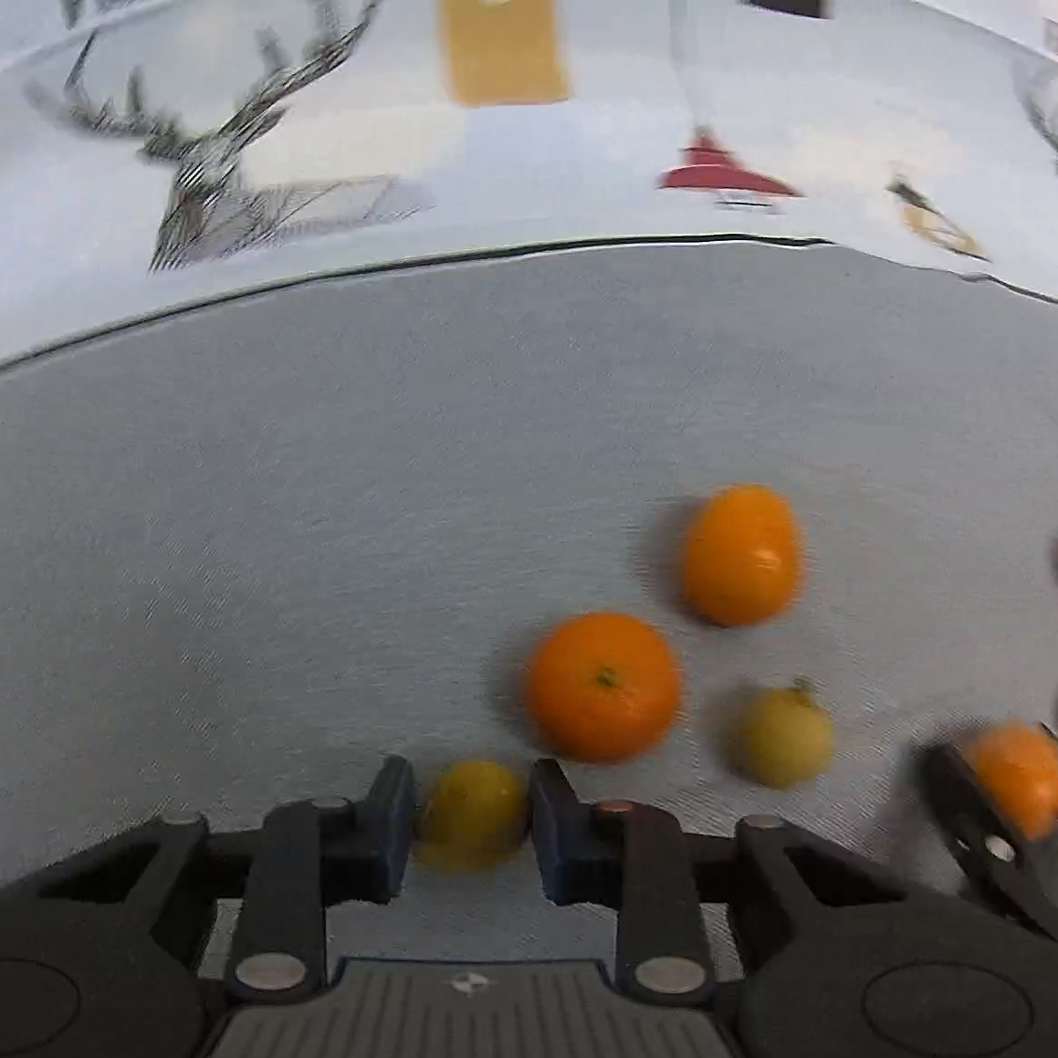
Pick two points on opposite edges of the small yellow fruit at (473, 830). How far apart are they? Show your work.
Real size ≈ 2.4 cm
Edges: (473, 760), (473, 871)
Size in the image = 871 - 760 = 111 px
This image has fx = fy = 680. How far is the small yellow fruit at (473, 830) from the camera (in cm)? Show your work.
Distance from the camera = focal length * real size / size in the image = 680 * 2.4 / 111 = 14.7 cm
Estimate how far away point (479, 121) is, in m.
0.268
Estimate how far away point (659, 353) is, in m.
0.219
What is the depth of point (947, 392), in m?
0.219
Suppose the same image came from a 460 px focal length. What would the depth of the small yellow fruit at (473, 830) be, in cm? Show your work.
Distance from the camera = focal length * real size / size in the image = 460 * 2.4 / 111 = 9.9 cm
